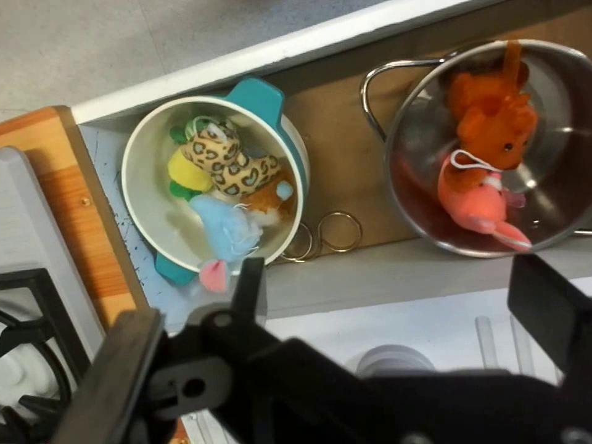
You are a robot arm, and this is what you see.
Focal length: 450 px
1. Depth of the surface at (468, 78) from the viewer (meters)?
about 0.260 m
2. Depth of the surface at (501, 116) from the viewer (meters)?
about 0.261 m
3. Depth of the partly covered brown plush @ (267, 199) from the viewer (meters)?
about 0.319 m
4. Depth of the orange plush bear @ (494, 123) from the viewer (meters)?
about 0.264 m
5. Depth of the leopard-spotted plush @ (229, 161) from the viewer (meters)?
about 0.292 m
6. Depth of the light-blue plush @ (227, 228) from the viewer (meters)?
about 0.312 m
